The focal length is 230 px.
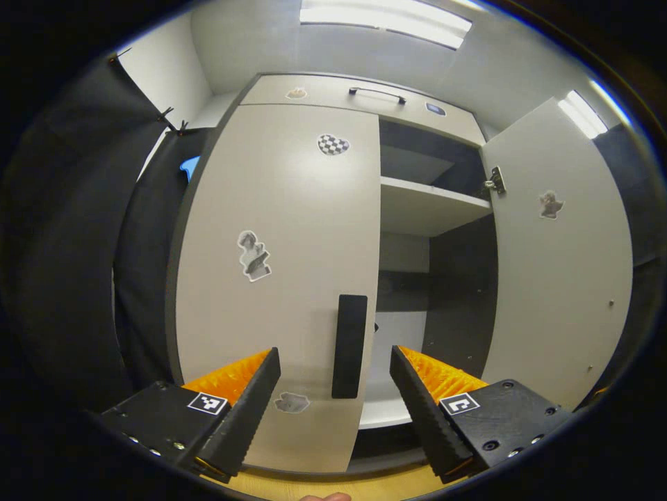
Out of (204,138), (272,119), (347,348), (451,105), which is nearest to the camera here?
(347,348)

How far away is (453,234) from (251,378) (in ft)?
1.592

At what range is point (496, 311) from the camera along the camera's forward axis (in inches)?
11.00

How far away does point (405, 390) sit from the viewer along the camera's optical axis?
0.095 meters

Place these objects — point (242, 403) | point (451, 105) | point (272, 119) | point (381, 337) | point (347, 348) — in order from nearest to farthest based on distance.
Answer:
1. point (242, 403)
2. point (347, 348)
3. point (272, 119)
4. point (451, 105)
5. point (381, 337)

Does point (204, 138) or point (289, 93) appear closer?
point (289, 93)

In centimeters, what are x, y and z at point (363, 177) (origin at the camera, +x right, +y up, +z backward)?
(3.8, 10.6, -26.6)

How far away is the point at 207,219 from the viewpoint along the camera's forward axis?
23.0cm

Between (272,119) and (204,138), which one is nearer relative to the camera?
(272,119)

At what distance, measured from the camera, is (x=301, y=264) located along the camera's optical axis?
23.8cm

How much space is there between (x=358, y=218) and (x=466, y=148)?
1.007 feet

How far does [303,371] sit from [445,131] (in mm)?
475

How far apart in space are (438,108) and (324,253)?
40.4 cm

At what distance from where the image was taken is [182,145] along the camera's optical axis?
2.187 ft

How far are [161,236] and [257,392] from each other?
0.740 metres

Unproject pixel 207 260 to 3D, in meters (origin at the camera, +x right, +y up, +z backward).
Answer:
(-0.143, -0.012, -0.222)

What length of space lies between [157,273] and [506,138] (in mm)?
964

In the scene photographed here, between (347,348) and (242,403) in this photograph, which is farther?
(347,348)

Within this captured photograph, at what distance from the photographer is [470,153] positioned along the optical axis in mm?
347

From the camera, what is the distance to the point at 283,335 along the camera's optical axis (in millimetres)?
221

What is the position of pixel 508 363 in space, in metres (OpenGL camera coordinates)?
(0.268, -0.198, -0.218)

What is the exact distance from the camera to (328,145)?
0.883ft

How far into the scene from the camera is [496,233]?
30.4 centimetres
